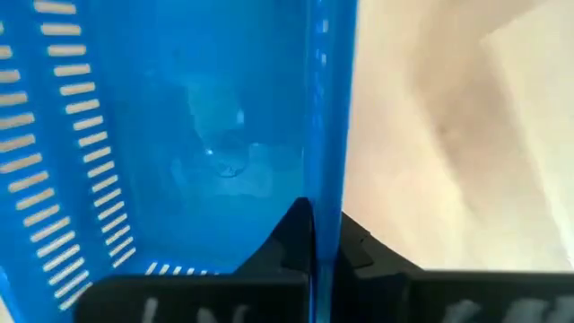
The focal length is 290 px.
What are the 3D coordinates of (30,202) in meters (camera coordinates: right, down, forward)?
(-0.127, 0.021, 0.142)

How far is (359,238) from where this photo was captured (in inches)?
2.77

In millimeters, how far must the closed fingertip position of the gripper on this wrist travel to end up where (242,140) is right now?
82

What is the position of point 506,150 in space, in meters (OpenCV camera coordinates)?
(0.128, -0.005, 0.169)

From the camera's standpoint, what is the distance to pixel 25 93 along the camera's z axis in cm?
14.0

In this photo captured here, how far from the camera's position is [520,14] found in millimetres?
150

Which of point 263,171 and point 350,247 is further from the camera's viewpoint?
point 263,171

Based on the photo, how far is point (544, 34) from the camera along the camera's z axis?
15.3 cm

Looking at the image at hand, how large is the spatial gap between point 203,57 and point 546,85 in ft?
0.630

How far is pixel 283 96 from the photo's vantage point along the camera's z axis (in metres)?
0.163

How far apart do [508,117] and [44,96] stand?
252mm

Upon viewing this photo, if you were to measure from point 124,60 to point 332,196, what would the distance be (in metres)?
0.161

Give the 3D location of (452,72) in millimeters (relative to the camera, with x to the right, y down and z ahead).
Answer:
(90, -48, 157)

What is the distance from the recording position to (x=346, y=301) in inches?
2.63

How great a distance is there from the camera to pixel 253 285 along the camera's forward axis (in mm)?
34

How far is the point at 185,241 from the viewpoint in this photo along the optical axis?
20.3 centimetres

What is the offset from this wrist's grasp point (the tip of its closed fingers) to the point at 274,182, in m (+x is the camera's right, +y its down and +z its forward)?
(-0.018, -0.004, 0.070)

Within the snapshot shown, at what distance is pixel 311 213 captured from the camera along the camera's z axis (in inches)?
3.43

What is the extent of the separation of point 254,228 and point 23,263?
0.118m

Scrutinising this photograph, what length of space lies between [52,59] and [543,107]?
0.269 metres

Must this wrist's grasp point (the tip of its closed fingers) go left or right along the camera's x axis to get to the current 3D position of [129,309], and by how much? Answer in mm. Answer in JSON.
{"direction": "left", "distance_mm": 30}

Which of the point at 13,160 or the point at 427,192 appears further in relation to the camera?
the point at 427,192

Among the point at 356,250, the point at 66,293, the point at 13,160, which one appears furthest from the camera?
the point at 66,293

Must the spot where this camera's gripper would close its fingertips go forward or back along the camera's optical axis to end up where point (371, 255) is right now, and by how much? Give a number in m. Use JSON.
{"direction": "back", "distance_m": 0.046}

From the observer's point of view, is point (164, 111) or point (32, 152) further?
point (164, 111)

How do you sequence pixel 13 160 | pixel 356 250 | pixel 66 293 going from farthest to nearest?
pixel 66 293 → pixel 13 160 → pixel 356 250

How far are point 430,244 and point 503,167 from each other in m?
0.063
